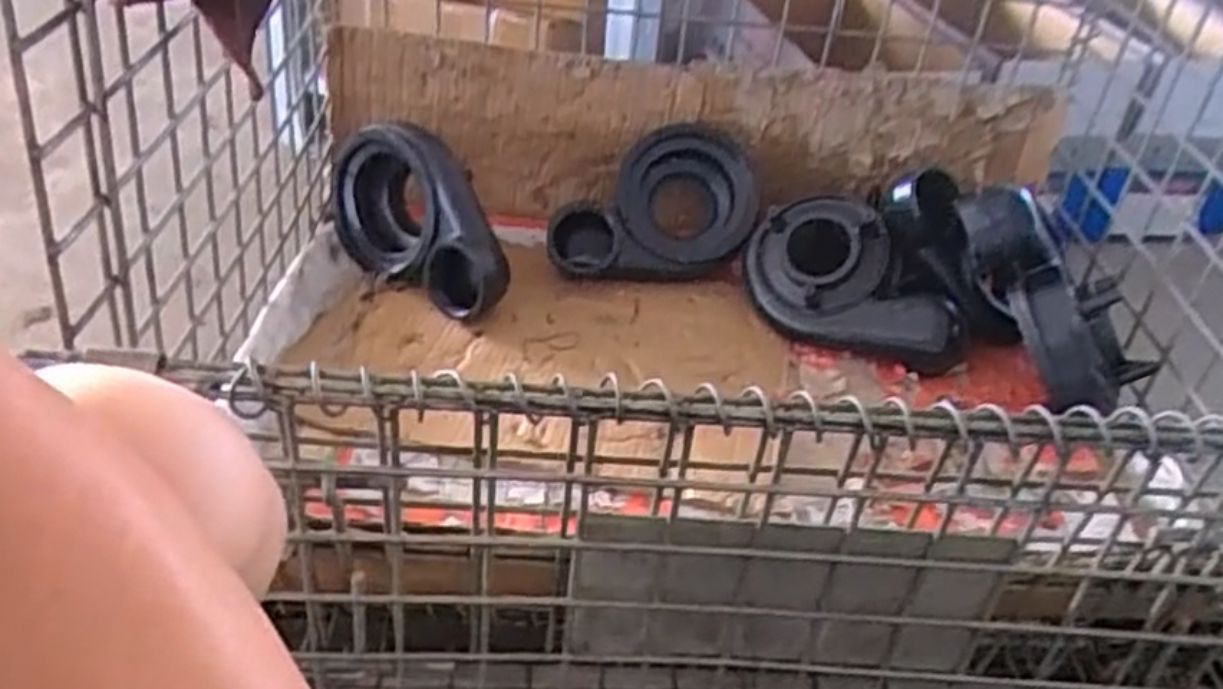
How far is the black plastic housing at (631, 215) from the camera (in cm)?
99.9
